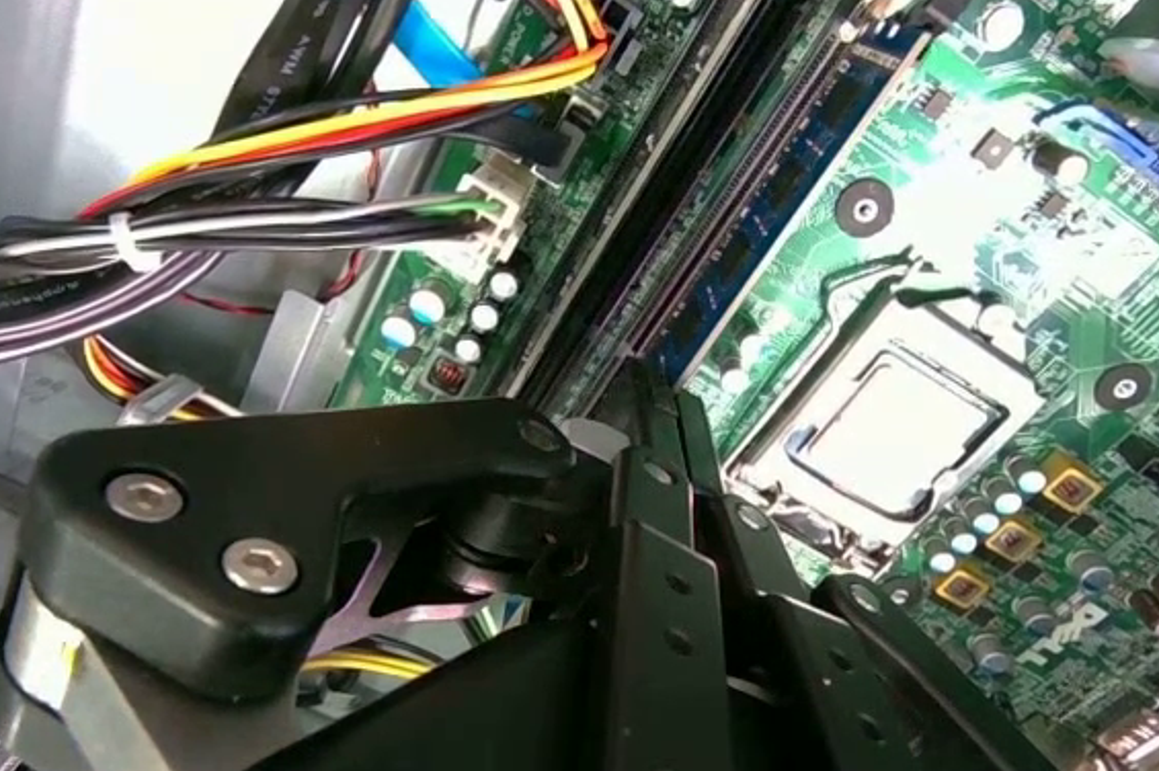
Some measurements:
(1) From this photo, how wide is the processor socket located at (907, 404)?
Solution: 5.6 centimetres
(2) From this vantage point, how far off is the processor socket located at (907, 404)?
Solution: 18.6 centimetres
